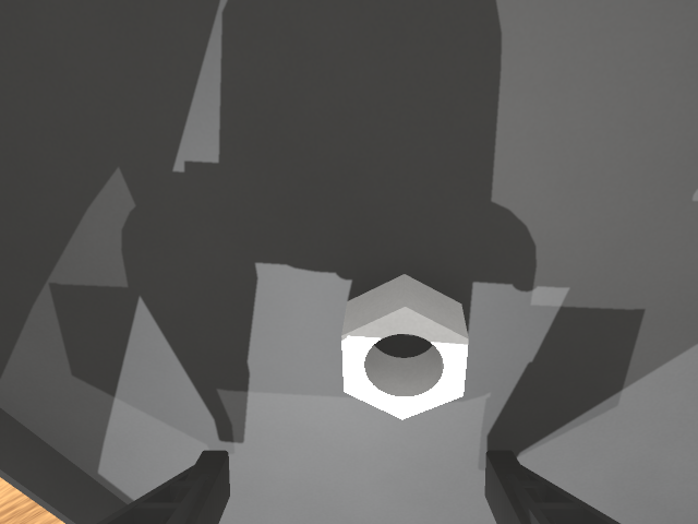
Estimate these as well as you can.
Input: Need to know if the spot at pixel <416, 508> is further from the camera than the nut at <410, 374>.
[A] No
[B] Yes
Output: B
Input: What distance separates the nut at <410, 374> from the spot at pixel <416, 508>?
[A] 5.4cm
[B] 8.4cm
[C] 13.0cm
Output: A
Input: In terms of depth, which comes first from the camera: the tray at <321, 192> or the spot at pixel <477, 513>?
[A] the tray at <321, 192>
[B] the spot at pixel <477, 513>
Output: A
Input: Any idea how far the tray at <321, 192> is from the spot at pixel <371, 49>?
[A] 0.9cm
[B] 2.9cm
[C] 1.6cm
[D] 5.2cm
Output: B
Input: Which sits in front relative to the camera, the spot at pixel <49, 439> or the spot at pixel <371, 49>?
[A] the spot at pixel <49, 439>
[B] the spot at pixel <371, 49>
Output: B
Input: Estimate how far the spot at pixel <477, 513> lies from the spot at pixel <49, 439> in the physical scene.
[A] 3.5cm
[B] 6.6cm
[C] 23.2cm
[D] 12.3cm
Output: D
